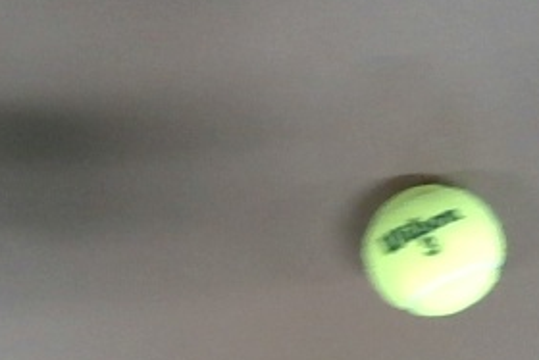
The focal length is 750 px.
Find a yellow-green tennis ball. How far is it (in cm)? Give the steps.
Pixel: (432, 245)
Opposite edges: (362, 250), (505, 250)
Span in the image = 505 - 362 = 143 px
True span ≈ 7.0 cm
Depth = focal length · true span / span in the image = 750 · 7.0 / 143 = 36.7 cm
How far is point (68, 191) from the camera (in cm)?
42.4
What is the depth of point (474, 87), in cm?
37.6
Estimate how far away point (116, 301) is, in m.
0.461
